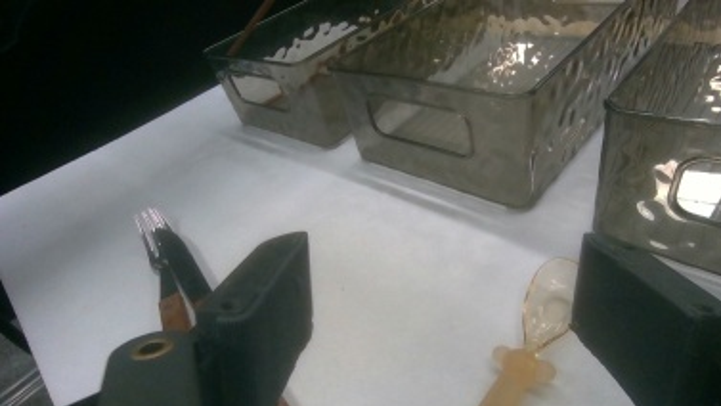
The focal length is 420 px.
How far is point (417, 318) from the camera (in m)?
0.21
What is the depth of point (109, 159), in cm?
44.1
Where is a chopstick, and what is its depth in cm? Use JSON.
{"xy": [240, 41], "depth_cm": 41.3}
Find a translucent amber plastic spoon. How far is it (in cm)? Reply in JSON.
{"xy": [528, 372], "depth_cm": 17.1}
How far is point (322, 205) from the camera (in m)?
0.30
